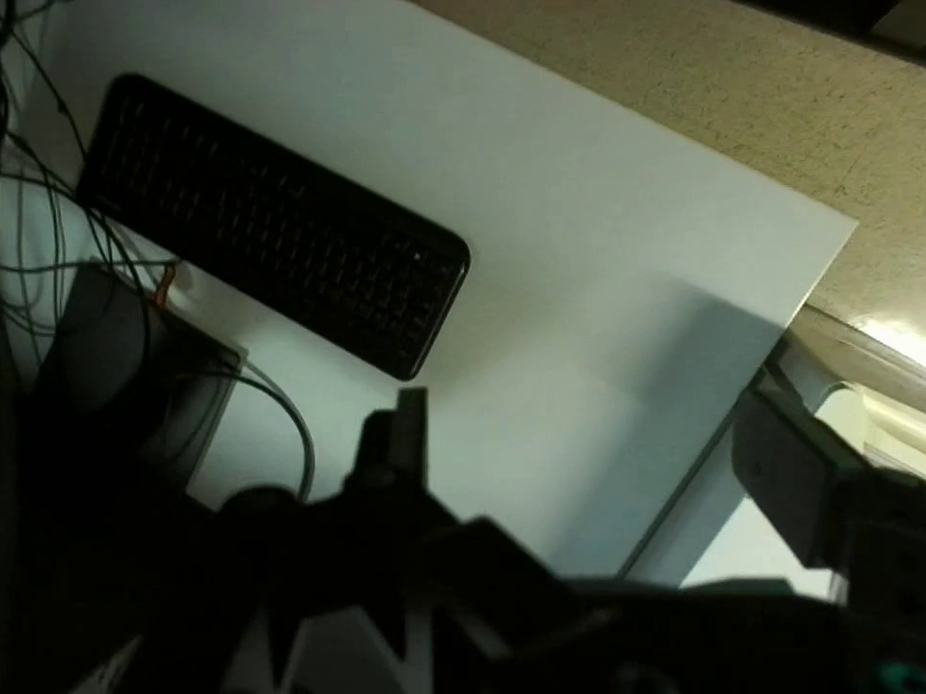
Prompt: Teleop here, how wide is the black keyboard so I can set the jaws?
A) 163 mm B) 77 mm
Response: A

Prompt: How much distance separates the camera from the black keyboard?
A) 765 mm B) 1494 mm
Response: A

